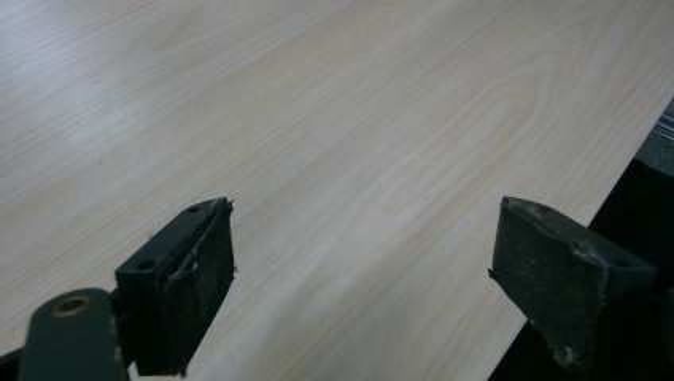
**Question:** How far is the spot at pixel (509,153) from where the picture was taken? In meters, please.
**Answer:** 0.17 meters.

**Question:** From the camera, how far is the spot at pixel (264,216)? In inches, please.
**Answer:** 6 inches.

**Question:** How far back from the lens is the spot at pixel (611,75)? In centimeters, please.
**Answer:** 20 centimeters.

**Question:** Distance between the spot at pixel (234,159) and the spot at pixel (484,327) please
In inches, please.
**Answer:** 5 inches.

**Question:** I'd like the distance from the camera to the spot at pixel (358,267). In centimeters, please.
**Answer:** 14 centimeters.

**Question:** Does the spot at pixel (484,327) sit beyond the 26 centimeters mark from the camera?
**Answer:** No.

